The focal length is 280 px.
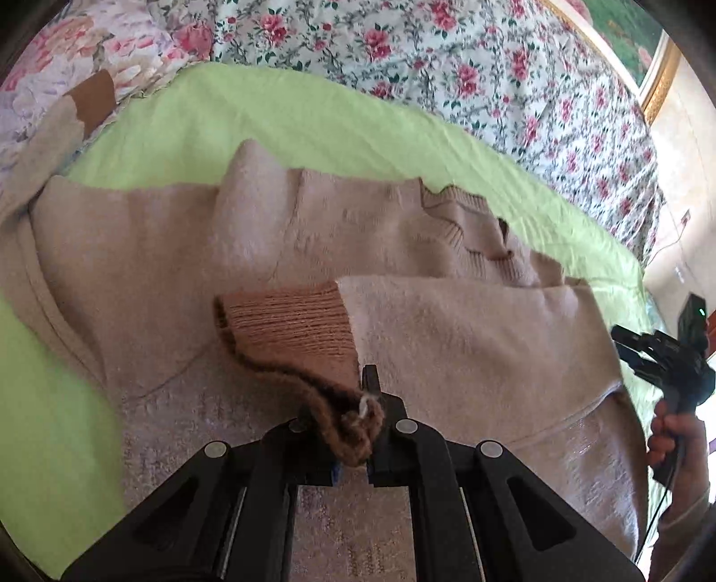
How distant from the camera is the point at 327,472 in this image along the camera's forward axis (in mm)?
67

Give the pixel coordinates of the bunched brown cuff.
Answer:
(349, 425)

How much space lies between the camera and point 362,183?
0.219 m

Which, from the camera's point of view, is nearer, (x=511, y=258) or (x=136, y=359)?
(x=136, y=359)

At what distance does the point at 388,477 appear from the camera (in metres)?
0.066

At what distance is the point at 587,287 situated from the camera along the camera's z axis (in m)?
0.293

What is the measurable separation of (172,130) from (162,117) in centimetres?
4.3

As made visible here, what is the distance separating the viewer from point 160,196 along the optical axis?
15.1cm

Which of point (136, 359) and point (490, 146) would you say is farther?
point (490, 146)

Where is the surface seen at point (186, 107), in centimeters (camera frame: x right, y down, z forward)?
(-19.1, -21.7, 21.1)

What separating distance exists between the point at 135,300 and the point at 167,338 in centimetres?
3.5

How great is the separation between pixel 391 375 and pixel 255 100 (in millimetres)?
322

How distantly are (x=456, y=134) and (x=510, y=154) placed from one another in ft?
0.406

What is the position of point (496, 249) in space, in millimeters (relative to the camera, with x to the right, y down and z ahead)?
(143, -50, 247)

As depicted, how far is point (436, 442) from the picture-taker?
2.74 inches

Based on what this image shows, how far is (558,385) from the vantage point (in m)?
0.193

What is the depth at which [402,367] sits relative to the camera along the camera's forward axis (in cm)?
14.3
